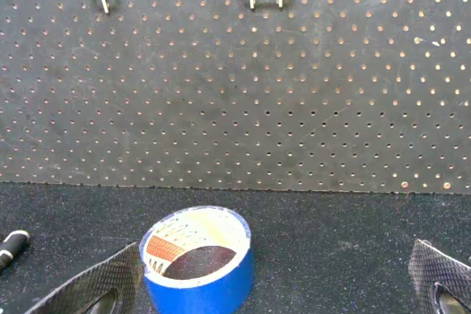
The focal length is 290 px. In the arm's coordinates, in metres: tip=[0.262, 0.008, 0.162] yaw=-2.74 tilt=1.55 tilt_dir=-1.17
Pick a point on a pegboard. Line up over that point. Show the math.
Pegboard: pixel (374, 91)
Spot straight below the gripper: below the image
Gap right in the image ≈ 0.102 m
Gap up in the image ≈ 0.243 m
Image right, in the arm's axes = (cos(yaw), sin(yaw)) = (cos(-2.74), sin(-2.74)) = (-0.920, -0.391)
Image up, in the arm's axes = (-sin(yaw), cos(yaw)) = (0.391, -0.920)
Move = gap right * image right + gap up * image up = 0.102 * (-0.920, -0.391) + 0.243 * (0.391, -0.920) = (0.001, -0.263) m
Goal = tip + move = (0.262, 0.008) + (0.001, -0.263) = (0.263, -0.255) m
Length of the move = sqrt(0.001^2 + (-0.263)^2) = 0.263 m
Lined up already (within 0.02 m)? 0.263 >= 0.02, so no
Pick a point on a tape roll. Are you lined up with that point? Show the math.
Tape roll: pixel (195, 251)
Spot straight below the gripper: below the image
Gap right in the image ≈ -0.088 m
Gap up in the image ≈ 0.136 m
Image right, in the arm's axes = (cos(yaw), sin(yaw)) = (cos(-2.74), sin(-2.74)) = (-0.920, -0.391)
Image up, in the arm's axes = (-sin(yaw), cos(yaw)) = (0.391, -0.920)
Move = gap right * image right + gap up * image up = -0.088 * (-0.920, -0.391) + 0.136 * (0.391, -0.920) = (0.134, -0.091) m
Goal = tip + move = (0.262, 0.008) + (0.134, -0.091) = (0.396, -0.083) m
Length of the move = sqrt(0.134^2 + (-0.091)^2) = 0.162 m
Lined up (within 0.02 m)? 0.162 >= 0.02, so no
